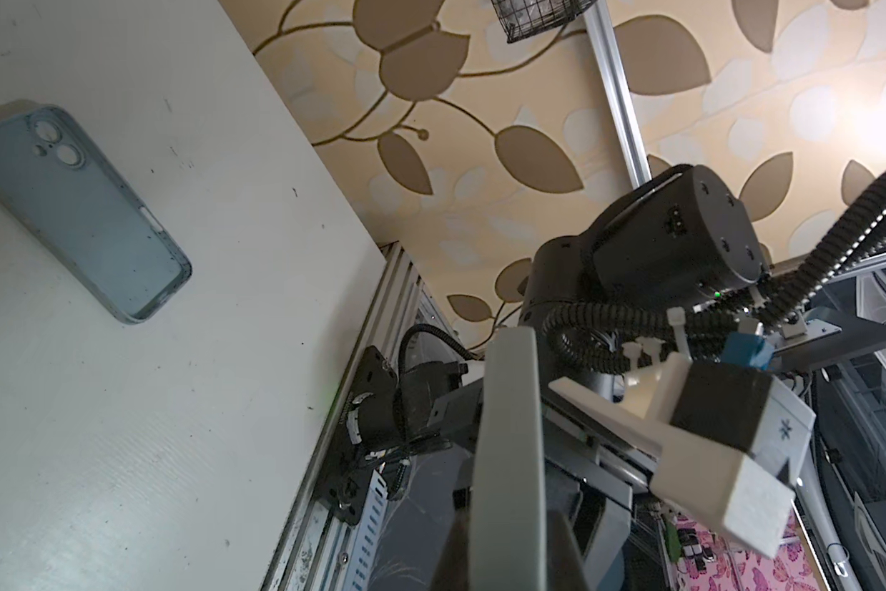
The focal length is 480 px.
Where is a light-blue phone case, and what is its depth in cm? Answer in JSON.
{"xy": [78, 207], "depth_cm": 34.8}
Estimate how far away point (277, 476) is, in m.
0.447
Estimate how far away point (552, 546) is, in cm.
8.0
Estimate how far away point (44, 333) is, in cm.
31.1
